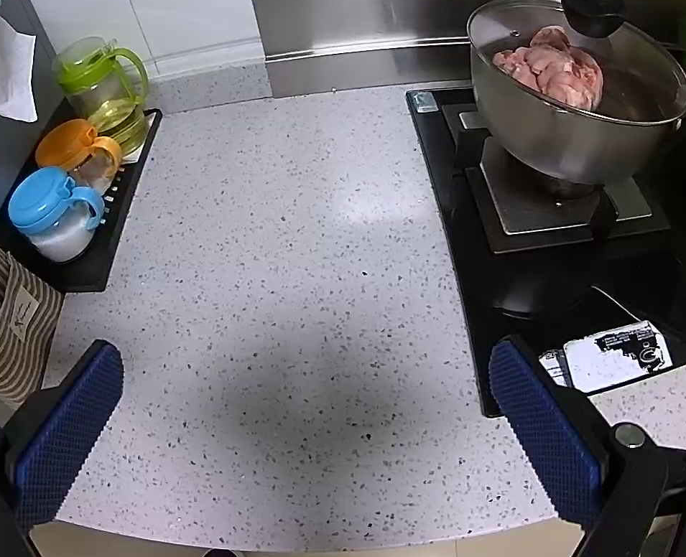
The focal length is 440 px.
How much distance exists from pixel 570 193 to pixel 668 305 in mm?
157

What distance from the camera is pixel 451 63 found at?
53.5 cm

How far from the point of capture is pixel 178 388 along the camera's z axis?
35.9 centimetres

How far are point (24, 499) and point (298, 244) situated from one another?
383 mm

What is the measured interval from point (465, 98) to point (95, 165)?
47.2cm

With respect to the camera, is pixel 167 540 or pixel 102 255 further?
pixel 102 255

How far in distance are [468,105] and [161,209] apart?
0.395 meters

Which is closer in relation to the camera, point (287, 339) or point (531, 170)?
point (287, 339)

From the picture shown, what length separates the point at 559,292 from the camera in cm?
36.8

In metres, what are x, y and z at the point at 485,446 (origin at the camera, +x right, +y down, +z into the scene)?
(0.111, 0.132, 0.316)

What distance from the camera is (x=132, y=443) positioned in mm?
332

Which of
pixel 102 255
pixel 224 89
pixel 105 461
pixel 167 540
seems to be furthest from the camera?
pixel 224 89

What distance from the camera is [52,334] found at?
15.29 inches

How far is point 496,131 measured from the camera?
14.47 inches

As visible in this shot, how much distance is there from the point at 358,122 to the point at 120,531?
1.679 ft

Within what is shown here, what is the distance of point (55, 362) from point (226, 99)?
0.409m

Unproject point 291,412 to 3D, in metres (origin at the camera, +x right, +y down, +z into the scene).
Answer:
(-0.040, 0.108, 0.344)

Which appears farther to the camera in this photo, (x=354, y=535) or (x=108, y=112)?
(x=108, y=112)

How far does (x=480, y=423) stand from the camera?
326 mm

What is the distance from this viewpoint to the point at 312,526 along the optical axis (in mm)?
294

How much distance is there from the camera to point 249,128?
536mm

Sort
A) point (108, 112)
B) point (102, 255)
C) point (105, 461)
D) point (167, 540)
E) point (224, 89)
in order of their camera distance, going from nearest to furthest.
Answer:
point (167, 540) < point (105, 461) < point (102, 255) < point (108, 112) < point (224, 89)

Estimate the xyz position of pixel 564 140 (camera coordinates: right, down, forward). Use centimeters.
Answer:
(17.7, -10.2, 30.6)
